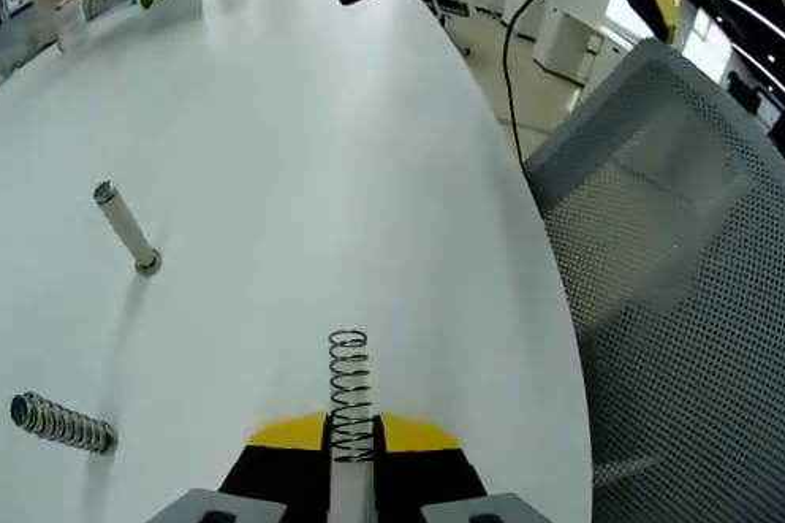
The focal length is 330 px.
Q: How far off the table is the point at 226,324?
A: 0.0 cm
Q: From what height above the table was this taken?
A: 14.3 cm
